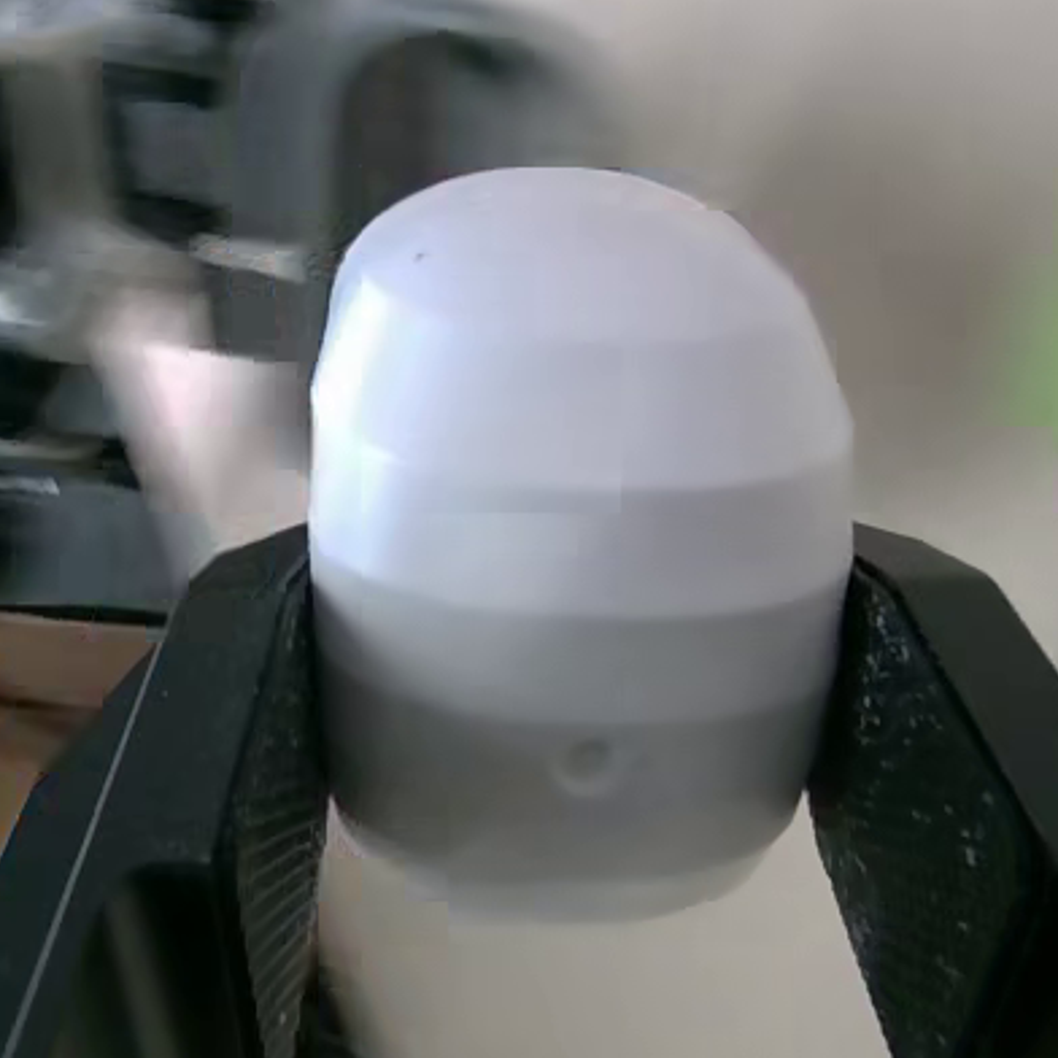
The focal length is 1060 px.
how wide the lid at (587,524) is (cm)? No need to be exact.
4
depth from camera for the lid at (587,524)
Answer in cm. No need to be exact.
7
